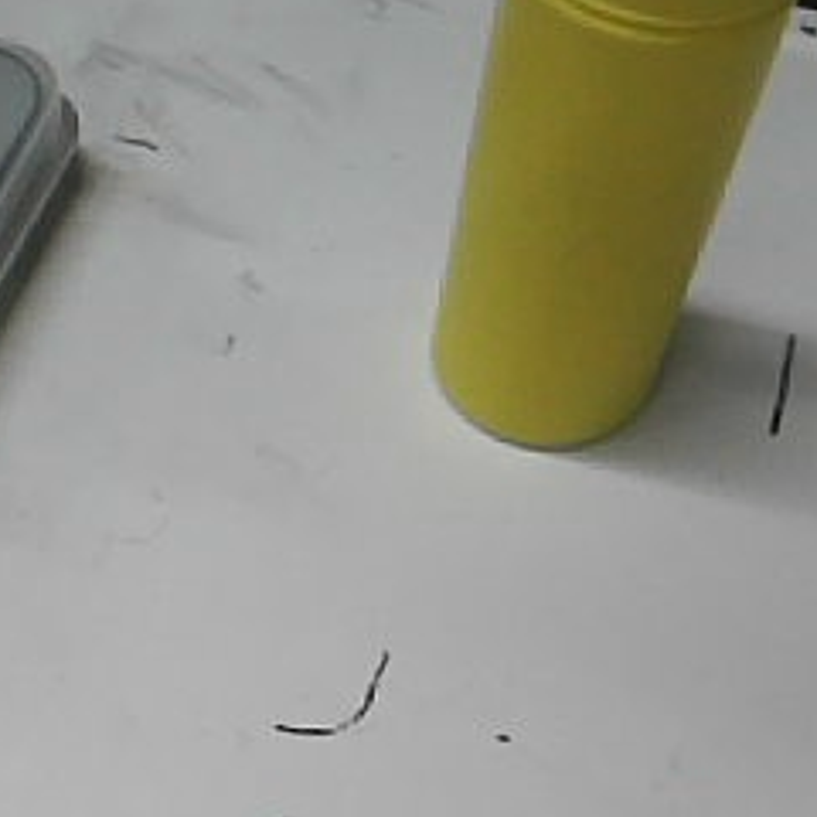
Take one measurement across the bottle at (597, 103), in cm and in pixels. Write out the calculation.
Actual span ≈ 5.9 cm
Edge pixels: (485, 74), (738, 141)
Span in the image = √((738 − 485)² + (141 − 74)²) = 262 px
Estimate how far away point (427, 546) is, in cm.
45.0
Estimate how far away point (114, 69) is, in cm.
54.9
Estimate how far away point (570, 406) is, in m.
0.453
